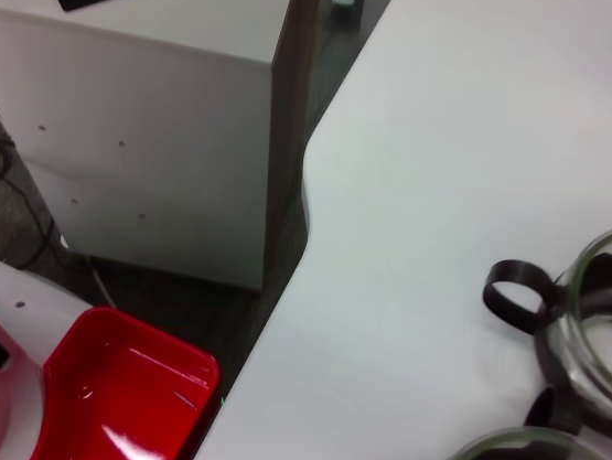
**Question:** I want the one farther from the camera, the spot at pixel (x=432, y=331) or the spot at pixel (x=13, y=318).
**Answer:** The spot at pixel (x=13, y=318)

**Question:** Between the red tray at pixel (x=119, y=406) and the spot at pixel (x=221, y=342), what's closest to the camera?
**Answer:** The red tray at pixel (x=119, y=406)

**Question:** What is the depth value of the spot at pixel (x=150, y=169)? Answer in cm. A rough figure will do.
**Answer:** 83 cm

